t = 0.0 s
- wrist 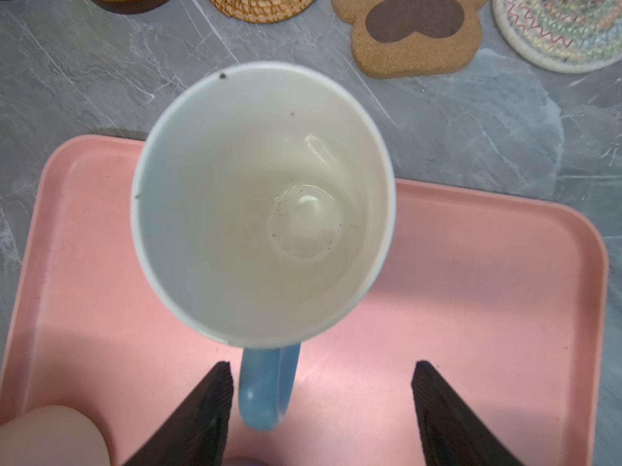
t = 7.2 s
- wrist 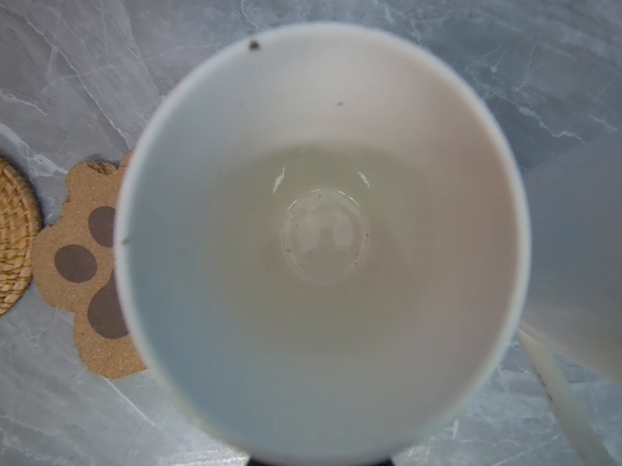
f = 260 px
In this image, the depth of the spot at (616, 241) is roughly 6 cm.
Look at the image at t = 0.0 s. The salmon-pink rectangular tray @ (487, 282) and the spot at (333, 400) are 13 cm apart.
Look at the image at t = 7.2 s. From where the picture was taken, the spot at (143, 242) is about 6 cm away.
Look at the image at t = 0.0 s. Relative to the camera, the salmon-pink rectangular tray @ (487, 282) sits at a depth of 17 cm.
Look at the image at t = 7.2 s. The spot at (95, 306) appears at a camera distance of 16 cm.
